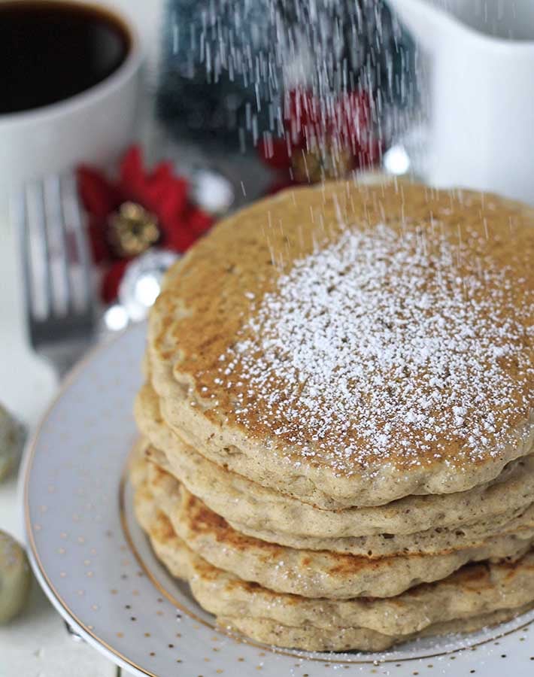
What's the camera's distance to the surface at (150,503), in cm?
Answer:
The estimated depth of the surface at (150,503) from the camera is 40.9 cm.
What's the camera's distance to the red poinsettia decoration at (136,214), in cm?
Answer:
The estimated depth of the red poinsettia decoration at (136,214) from the camera is 52.3 cm.
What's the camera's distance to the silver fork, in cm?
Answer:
The estimated depth of the silver fork from the camera is 50.0 cm.
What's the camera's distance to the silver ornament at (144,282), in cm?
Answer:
The estimated depth of the silver ornament at (144,282) from the camera is 50.0 cm.
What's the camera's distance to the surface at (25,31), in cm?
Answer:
The estimated depth of the surface at (25,31) from the camera is 55.6 cm.
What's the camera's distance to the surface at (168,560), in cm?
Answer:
The estimated depth of the surface at (168,560) from the camera is 40.0 cm.
